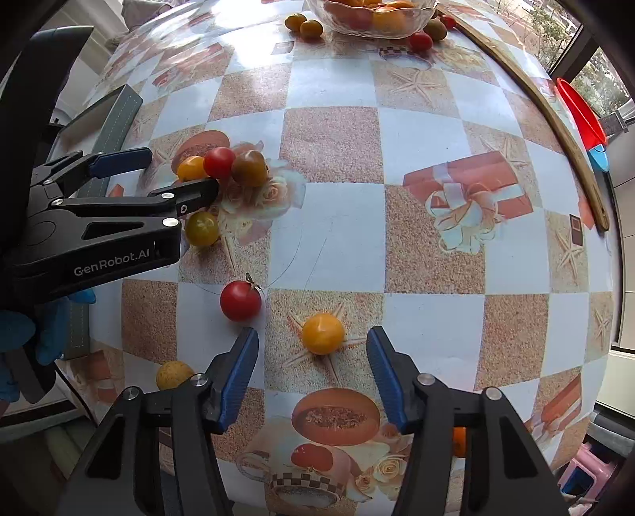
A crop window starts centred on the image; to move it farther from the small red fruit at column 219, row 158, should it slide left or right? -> Right.
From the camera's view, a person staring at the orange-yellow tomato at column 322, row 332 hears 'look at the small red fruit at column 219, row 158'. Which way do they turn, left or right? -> Left.
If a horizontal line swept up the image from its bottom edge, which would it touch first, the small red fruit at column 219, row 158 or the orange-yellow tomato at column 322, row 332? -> The orange-yellow tomato.
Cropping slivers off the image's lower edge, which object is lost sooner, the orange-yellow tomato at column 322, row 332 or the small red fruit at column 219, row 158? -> The orange-yellow tomato.
